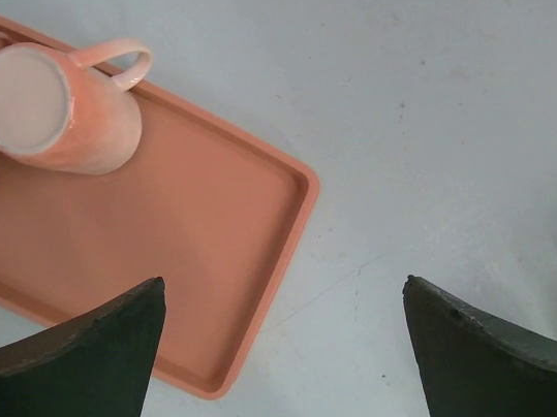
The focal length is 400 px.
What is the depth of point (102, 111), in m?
0.299
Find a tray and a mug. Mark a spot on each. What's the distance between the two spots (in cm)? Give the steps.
Tray: pixel (207, 210), depth: about 37.0 cm
Mug: pixel (49, 110), depth: about 26.8 cm
Difference across the image: about 10.5 cm
Depth difference = 37.0 - 26.8 = 10.2 cm
Straight-line distance = sqrt(difference across the image^2 + depth difference^2) = sqrt(10.5^2 + 10.2^2) = 14.6 cm
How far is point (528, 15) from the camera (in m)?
0.391
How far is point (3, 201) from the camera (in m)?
0.364
